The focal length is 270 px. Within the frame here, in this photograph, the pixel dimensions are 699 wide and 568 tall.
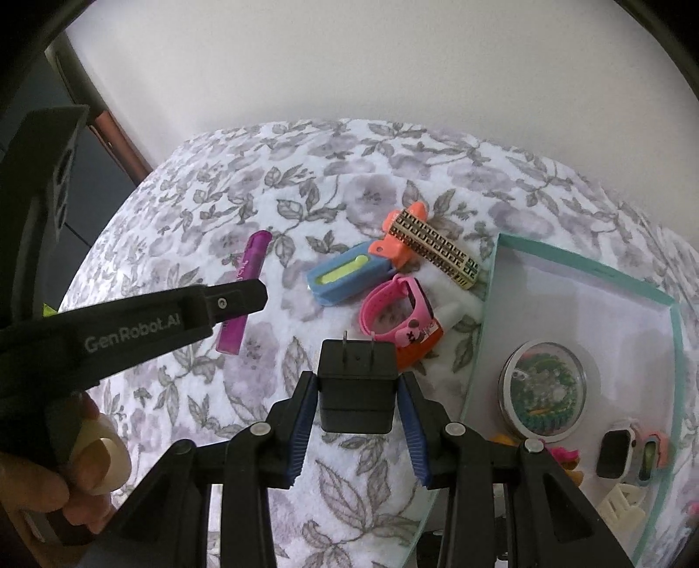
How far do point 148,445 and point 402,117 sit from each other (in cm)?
55.4

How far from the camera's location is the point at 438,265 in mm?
204

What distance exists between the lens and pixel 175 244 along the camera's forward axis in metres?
0.32

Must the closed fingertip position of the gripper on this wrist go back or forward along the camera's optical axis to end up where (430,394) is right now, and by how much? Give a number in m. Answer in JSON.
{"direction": "forward", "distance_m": 0.047}

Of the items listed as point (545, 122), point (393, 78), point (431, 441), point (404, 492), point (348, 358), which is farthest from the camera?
point (393, 78)

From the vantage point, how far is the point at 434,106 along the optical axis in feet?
0.99

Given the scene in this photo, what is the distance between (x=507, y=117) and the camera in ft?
0.84

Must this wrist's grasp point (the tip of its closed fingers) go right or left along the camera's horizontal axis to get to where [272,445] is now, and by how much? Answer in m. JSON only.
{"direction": "left", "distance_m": 0.027}

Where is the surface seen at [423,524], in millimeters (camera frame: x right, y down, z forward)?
(40, 123, 113)

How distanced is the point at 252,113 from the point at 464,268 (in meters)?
0.58

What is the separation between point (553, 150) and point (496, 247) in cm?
25.8

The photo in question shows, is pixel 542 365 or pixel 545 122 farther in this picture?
pixel 545 122

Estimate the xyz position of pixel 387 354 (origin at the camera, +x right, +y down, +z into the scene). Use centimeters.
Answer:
(1.6, 2.2, 12.7)

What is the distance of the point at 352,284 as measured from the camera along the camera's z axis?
21.0 cm

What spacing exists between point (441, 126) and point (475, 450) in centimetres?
41.1

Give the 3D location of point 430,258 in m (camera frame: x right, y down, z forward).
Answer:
(0.059, -0.038, 0.203)

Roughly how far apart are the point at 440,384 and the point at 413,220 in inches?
4.95

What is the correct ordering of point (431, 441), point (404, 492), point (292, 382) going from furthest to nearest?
point (292, 382) > point (404, 492) > point (431, 441)

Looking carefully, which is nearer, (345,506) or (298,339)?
(345,506)

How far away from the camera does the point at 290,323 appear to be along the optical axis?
0.22m

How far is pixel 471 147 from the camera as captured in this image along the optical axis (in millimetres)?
283

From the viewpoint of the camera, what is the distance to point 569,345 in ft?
0.53

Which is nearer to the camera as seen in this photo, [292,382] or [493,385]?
[493,385]

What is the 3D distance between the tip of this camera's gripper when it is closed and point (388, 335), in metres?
0.05

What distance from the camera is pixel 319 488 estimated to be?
0.523 ft

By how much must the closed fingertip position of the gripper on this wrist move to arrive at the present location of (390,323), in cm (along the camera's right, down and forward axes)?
(2.6, -2.5, 7.6)
